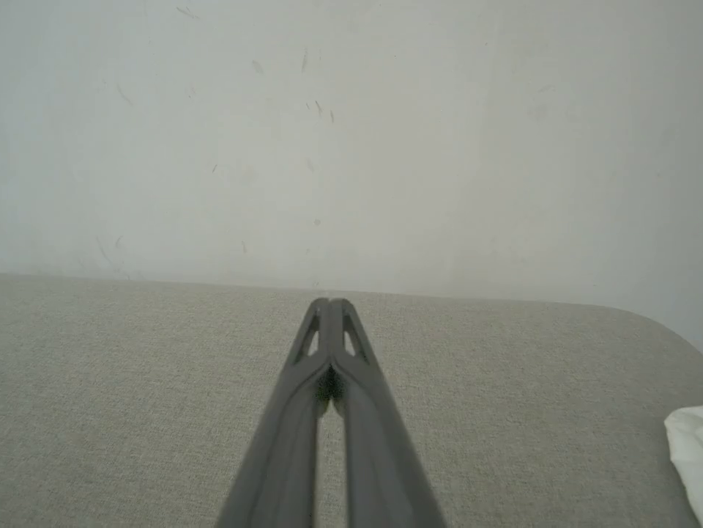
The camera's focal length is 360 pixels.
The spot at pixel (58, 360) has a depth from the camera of 12 inches.
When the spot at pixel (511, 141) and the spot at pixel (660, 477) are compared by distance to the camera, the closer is the spot at pixel (660, 477).
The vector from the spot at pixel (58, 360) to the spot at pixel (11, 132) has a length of 18 inches.
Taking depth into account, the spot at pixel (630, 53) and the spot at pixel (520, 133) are 6 inches apart.
